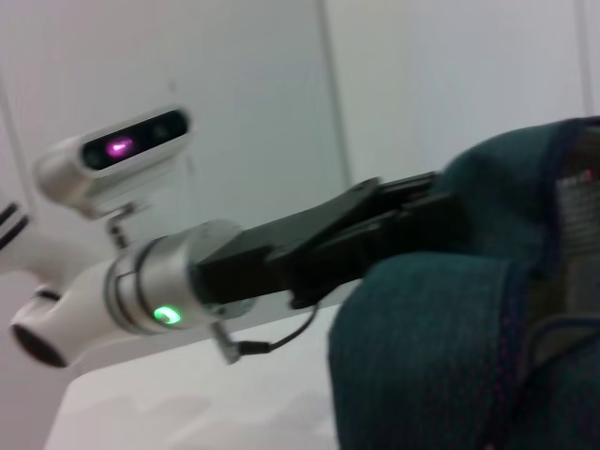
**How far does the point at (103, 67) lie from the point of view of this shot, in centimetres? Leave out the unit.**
87.5

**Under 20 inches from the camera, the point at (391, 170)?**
No.

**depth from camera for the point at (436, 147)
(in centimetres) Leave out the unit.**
84.3

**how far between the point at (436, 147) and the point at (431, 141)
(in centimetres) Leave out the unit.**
1.6

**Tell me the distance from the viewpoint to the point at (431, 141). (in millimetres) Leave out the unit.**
852

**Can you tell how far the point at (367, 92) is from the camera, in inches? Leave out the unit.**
36.7

